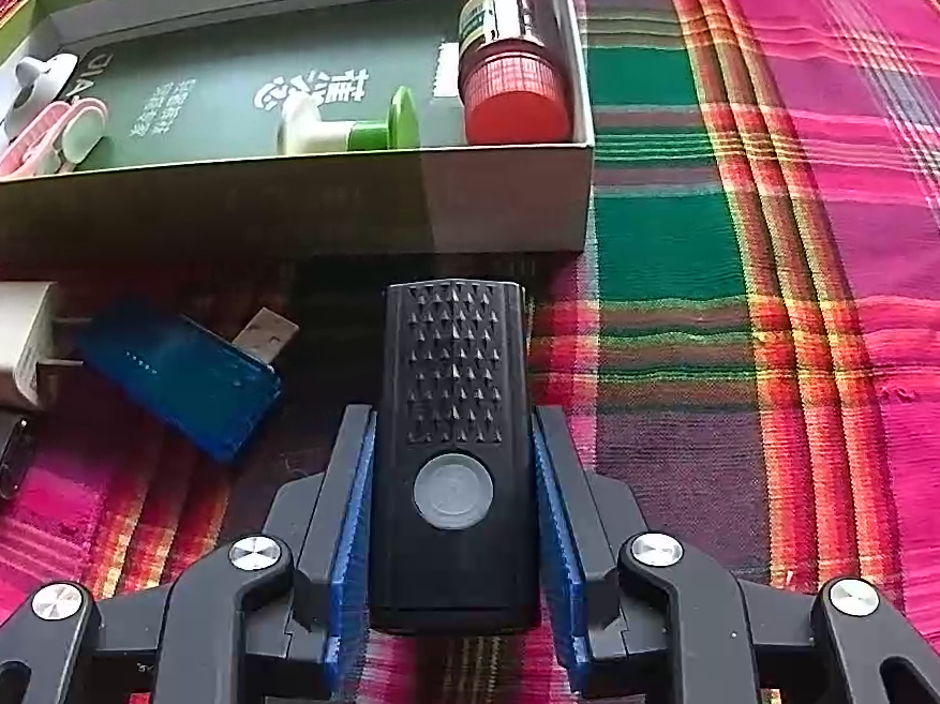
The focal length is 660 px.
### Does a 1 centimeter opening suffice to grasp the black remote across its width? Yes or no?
no

